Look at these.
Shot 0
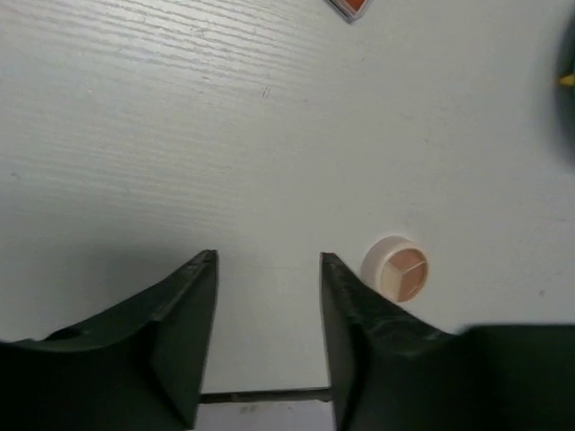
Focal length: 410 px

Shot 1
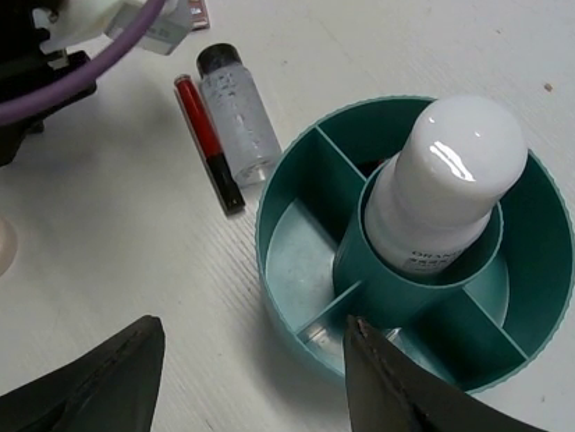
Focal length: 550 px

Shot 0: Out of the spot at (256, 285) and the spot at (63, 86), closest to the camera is the spot at (63, 86).
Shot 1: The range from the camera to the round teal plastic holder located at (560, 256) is 263 millimetres.
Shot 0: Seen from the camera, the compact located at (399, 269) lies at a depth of 296 millimetres.
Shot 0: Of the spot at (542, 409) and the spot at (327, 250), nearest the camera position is the spot at (542, 409).
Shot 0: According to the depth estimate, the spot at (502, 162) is 329 millimetres from the camera.
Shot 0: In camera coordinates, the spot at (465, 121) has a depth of 305 millimetres.
